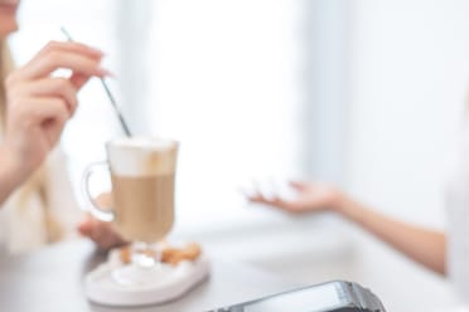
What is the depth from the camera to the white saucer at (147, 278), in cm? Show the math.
Edges: (85, 277), (201, 282)
Actual span across the view ≈ 14.8 cm
Apparent span = √((201 - 85)² + (282 - 277)²) = 116 px
Focal length ≈ 970 px
Depth = focal length × actual span / apparent span = 970 × 14.8 / 116 = 123.8 cm
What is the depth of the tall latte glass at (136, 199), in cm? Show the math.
Edges: (134, 137), (134, 244)
Actual span across the view ≈ 14.1 cm
Apparent span = 244 - 137 = 107 px
Depth = focal length × actual span / apparent span = 970 × 14.1 / 107 = 127.8 cm
